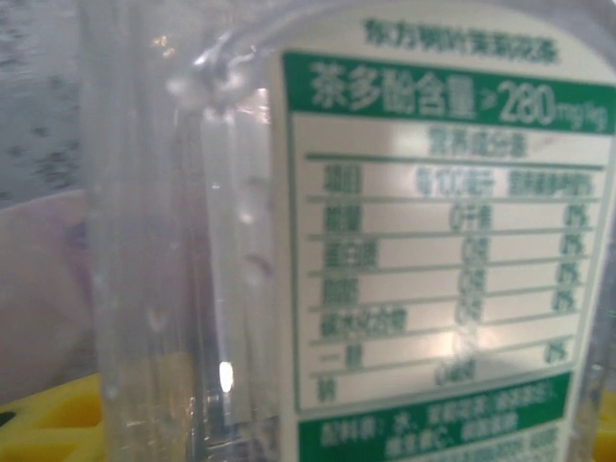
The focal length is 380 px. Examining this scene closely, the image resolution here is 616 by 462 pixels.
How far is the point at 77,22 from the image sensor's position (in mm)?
321

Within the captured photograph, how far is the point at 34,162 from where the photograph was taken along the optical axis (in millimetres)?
382

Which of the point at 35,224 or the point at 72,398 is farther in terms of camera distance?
the point at 35,224

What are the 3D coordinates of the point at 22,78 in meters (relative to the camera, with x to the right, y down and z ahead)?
(-0.259, -0.137, 0.334)

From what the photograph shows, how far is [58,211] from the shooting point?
0.873 ft

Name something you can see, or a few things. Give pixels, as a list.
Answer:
- green-and-white label (433, 270)
- clear bottle (165, 242)

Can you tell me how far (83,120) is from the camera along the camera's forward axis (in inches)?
14.76

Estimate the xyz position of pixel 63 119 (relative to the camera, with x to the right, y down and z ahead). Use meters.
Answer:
(-0.246, -0.110, 0.368)

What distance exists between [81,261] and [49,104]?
0.169 meters

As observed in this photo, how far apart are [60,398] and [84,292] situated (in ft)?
0.960

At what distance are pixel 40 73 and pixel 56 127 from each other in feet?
0.171

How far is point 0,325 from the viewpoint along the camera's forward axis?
0.274m

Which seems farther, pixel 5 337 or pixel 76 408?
pixel 5 337

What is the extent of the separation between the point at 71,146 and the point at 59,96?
0.174 ft

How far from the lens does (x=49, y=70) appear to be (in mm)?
338

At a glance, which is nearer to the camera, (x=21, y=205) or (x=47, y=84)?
(x=21, y=205)

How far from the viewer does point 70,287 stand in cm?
30.7

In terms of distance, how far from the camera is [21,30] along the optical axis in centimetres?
31.3
